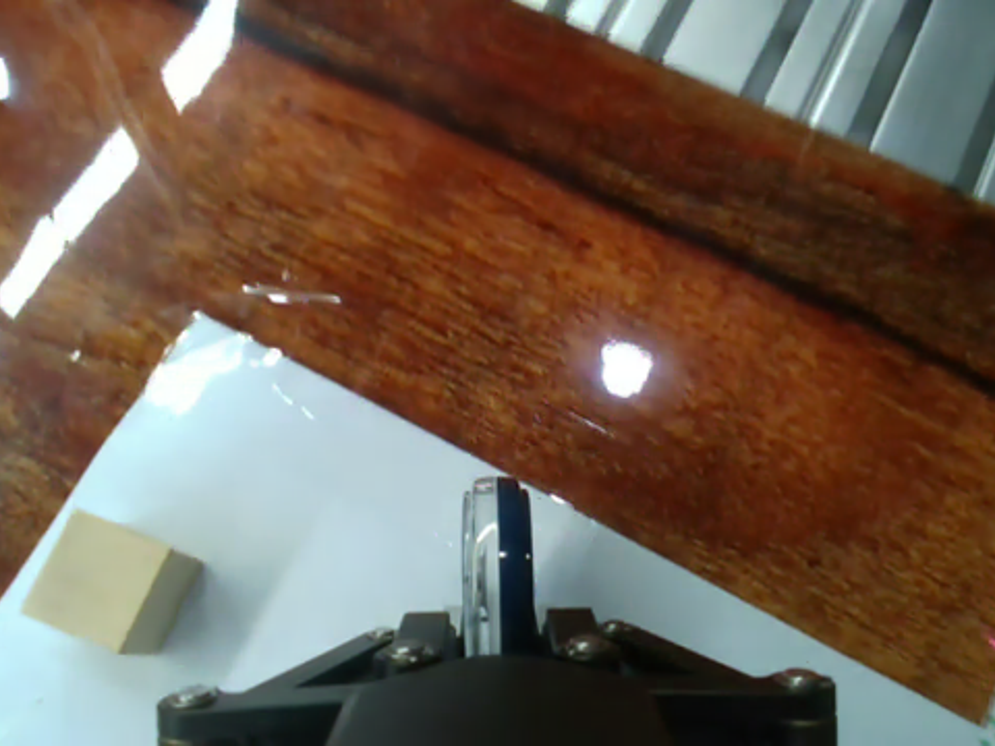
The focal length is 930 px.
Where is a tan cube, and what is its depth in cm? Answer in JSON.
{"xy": [115, 583], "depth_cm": 25.1}
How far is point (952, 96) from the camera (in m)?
0.338
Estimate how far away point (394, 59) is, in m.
0.342
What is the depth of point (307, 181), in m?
0.325
